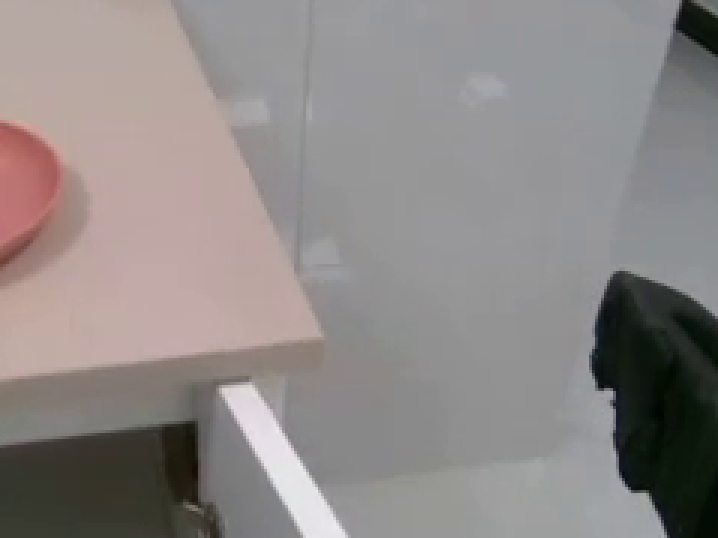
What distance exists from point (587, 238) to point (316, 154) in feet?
1.305

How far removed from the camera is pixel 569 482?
1351mm

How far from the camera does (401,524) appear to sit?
1.267 meters

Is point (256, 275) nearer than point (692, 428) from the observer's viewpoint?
No

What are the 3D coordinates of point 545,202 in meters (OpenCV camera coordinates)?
(0.217, -0.078, 1.255)

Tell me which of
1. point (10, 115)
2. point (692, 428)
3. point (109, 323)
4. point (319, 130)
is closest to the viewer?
point (692, 428)

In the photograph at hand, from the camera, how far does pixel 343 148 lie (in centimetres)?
111.3

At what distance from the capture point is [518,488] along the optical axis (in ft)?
4.379

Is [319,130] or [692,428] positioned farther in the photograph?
[319,130]

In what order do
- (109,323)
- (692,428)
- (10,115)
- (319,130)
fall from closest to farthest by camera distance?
(692,428) → (109,323) → (10,115) → (319,130)

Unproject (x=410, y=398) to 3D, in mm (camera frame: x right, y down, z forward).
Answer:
(63, 179, 1369)

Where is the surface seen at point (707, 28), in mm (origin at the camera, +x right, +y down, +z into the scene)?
(730, -513, 2309)

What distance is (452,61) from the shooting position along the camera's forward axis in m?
1.090

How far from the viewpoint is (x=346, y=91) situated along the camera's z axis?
3.517ft

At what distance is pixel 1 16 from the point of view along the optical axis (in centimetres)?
74.1

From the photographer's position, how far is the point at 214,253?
505mm

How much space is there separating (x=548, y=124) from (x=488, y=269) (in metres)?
0.206

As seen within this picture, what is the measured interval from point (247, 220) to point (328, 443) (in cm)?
89.1

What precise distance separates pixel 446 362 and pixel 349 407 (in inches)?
5.59

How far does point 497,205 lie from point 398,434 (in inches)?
14.49

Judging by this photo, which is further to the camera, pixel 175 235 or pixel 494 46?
pixel 494 46

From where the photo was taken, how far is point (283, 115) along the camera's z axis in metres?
1.065

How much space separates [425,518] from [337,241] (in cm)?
38.0
